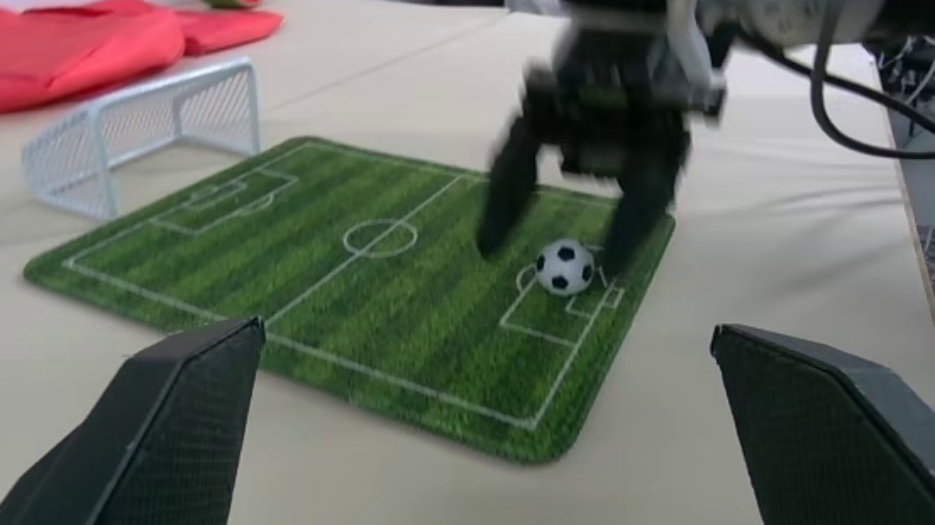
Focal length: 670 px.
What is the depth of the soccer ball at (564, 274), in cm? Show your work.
True span: about 2.3 cm
Edge pixels: (564, 239), (564, 295)
Span in pixels = 295 - 239 = 56 px
Distance from the camera = focal length * true span / span in pixels = 670 * 2.3 / 56 = 27.5 cm
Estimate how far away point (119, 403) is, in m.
0.069
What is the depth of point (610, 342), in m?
0.236
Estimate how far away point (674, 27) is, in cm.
23.7
